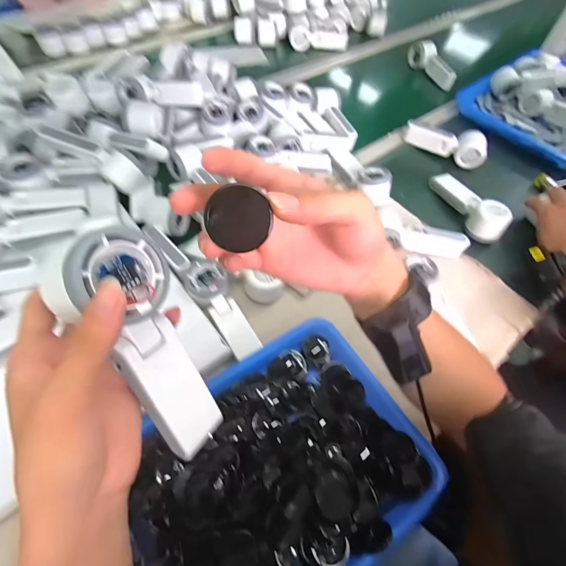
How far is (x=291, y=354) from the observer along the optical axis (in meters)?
0.45

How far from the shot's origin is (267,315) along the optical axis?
0.50 meters

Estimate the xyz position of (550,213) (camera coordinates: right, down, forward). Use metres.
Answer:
(0.451, -0.116, 0.555)

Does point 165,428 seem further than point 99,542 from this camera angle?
Yes

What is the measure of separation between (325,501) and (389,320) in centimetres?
22.4

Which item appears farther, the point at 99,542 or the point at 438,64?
the point at 438,64

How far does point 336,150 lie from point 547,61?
0.68m

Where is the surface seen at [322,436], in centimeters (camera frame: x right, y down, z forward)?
(4.7, 18.2, 39.0)

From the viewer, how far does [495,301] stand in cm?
53.4

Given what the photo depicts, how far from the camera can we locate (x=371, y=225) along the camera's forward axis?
0.727ft

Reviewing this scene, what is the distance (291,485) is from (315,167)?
1.781 ft

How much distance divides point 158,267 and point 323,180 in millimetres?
509

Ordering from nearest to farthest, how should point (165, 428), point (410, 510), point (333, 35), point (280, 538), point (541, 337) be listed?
point (165, 428) < point (280, 538) < point (410, 510) < point (541, 337) < point (333, 35)

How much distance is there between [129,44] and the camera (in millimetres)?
913

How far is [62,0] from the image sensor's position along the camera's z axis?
3.472ft

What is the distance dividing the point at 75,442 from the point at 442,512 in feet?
1.91

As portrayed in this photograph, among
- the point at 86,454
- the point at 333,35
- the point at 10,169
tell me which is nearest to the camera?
the point at 86,454

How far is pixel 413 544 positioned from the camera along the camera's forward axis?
0.41m

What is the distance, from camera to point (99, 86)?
641 millimetres

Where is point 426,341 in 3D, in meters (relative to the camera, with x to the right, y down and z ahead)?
(0.138, 0.056, 0.316)

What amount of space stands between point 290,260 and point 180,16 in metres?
1.15

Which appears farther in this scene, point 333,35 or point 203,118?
point 333,35

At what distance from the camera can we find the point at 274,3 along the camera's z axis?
36.75 inches
